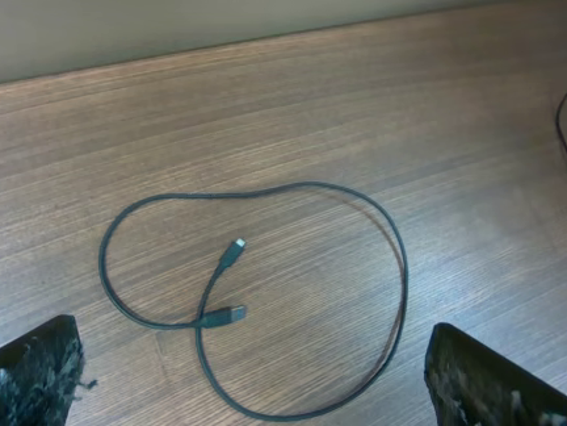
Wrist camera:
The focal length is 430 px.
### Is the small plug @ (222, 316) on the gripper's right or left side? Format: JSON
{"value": "left"}

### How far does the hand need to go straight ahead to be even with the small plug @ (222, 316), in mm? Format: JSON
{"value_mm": 218}

